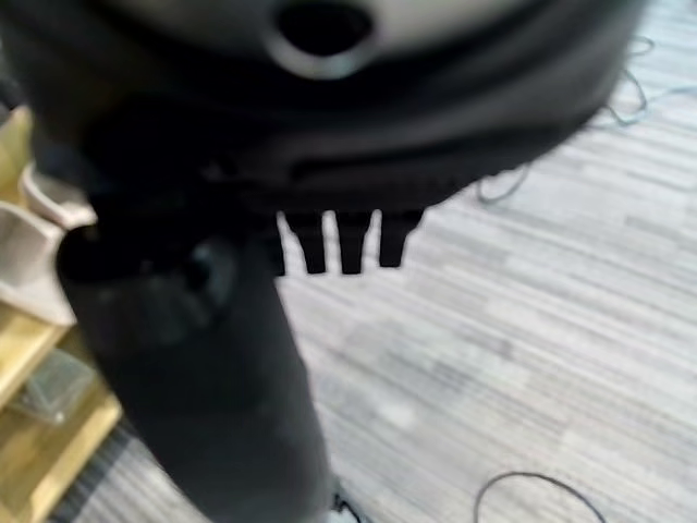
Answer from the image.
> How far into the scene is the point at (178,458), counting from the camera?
roughly 7.7 centimeters
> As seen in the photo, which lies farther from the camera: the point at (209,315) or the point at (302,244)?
the point at (302,244)
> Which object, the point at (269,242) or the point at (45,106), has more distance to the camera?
the point at (269,242)
